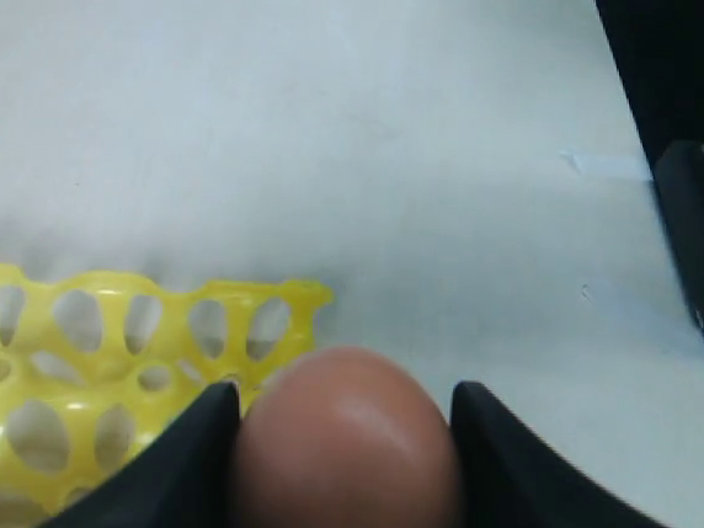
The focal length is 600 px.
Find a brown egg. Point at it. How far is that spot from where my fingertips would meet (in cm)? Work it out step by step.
Where the fingertips would meet: at (346, 429), depth: about 12.0 cm
Brown egg: at (346, 497), depth: about 9.3 cm
Ahead = object depth - fingertip depth = 9.3 - 12.0 = -2.7 cm
Right of the fingertips: about 0.0 cm
Down from the fingertips: about 0.3 cm
Straight-line distance = sqrt(ahead^2 + right^2 + down^2) = sqrt((-2.7)^2 + 0.0^2 + 0.3^2) = 2.7 cm
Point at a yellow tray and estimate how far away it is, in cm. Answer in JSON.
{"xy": [70, 372], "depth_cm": 22.2}
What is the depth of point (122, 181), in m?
0.31
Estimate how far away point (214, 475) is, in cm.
9.9
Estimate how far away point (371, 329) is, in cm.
27.4
